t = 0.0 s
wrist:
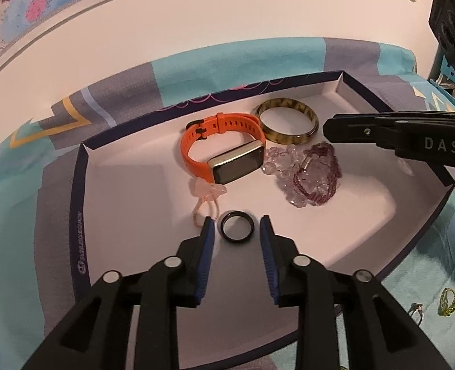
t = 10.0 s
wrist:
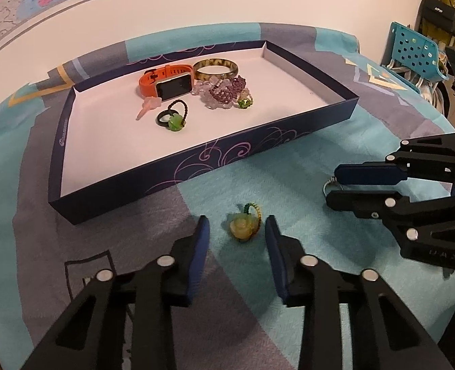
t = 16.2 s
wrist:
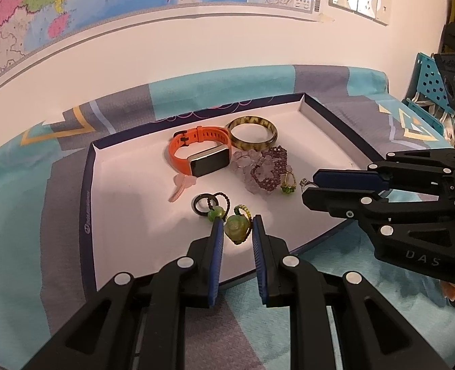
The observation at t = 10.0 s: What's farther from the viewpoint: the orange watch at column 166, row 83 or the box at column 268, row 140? Probably the orange watch.
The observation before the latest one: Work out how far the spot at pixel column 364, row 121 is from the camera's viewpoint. The depth is 206 millimetres.
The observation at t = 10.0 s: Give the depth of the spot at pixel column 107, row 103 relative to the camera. Roughly 206 millimetres from the viewpoint.
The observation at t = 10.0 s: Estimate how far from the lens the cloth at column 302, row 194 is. Somewhere near 147 millimetres.
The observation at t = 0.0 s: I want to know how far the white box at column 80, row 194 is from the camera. Looks like 133 millimetres.
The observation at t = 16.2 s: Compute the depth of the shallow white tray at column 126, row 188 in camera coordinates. Maybe 195 millimetres.
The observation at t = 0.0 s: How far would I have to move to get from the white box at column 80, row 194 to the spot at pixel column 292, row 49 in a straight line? Roughly 301 millimetres in a straight line.
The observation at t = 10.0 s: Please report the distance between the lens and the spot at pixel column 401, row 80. 532 millimetres or so.
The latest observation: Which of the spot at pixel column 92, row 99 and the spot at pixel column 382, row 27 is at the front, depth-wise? The closer one is the spot at pixel column 92, row 99.
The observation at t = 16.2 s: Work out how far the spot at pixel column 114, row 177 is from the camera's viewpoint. Somewhere near 204 millimetres.
